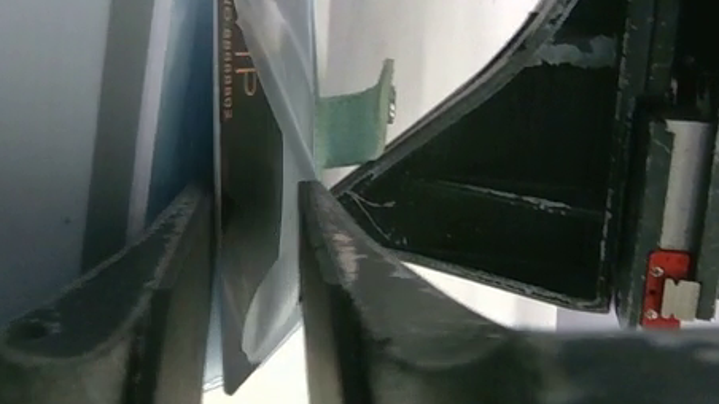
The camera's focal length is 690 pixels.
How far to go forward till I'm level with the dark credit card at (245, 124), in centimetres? 0.9
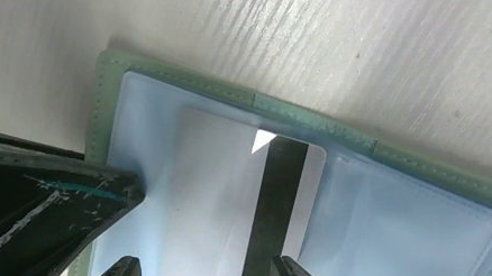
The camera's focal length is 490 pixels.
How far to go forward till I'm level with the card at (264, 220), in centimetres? 3.1
